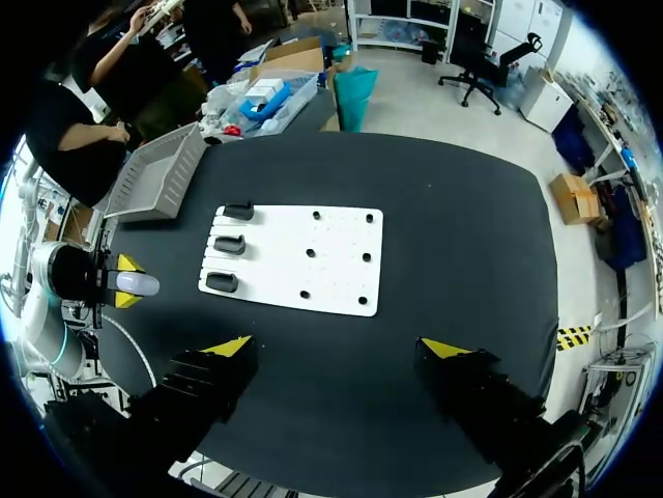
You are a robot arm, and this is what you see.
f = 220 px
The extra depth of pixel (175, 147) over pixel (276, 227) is 10 centimeters.
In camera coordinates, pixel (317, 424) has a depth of 26 centimeters.
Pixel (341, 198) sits 35 centimeters from the camera.
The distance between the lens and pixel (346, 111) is 112 centimeters.
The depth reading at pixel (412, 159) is 35 centimeters.
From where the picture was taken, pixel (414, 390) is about 26 centimeters away.
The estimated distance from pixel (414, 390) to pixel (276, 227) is 33 centimeters.
